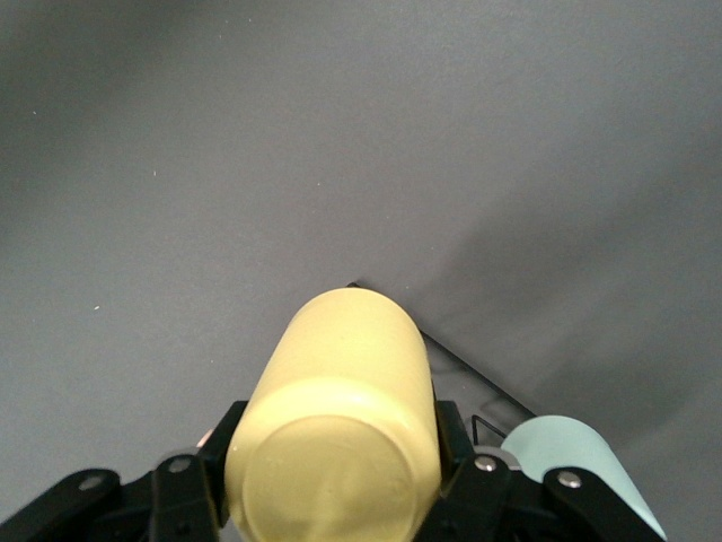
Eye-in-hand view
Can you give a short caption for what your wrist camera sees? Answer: Yellow cup in a black gripper over a grey surface
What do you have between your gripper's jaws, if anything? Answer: A yellow cup
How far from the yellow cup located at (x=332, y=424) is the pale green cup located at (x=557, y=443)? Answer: 7.0 inches
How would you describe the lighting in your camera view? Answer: The lighting is soft and uneven, with blurry shadows on the grey surface and darker corners.
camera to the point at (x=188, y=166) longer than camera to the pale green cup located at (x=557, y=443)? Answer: Yes
